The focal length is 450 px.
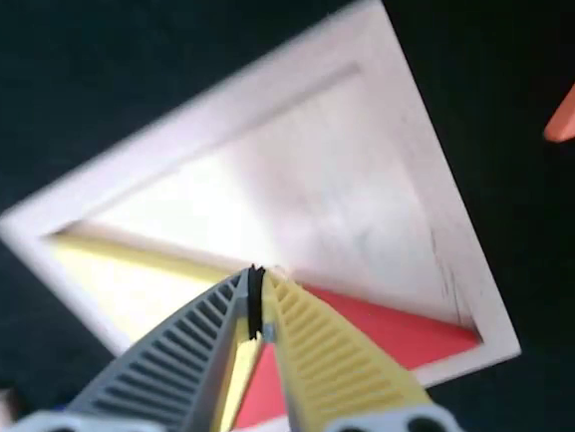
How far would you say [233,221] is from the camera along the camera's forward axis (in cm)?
13.6

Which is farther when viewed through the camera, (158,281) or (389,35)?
(158,281)

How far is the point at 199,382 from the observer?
0.283 ft

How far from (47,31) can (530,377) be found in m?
0.19

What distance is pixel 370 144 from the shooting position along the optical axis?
4.85 inches

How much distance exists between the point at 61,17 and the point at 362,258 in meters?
0.10

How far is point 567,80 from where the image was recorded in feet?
0.39

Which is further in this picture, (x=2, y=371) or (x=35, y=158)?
(x=2, y=371)

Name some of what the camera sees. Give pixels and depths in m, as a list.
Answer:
- yellow triangle (131, 284): 0.147 m

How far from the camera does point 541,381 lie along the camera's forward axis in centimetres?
16.7

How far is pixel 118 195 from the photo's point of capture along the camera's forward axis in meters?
0.13

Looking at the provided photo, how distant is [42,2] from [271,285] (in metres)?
0.09

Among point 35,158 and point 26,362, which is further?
point 26,362

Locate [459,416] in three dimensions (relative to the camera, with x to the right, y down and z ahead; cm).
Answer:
(6.6, 7.6, 17.5)

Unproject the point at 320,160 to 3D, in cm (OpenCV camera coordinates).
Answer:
(0.9, -1.5, 12.6)

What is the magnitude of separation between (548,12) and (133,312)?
0.15 meters

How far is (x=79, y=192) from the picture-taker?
0.13 meters

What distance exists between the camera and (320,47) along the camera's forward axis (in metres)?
0.11
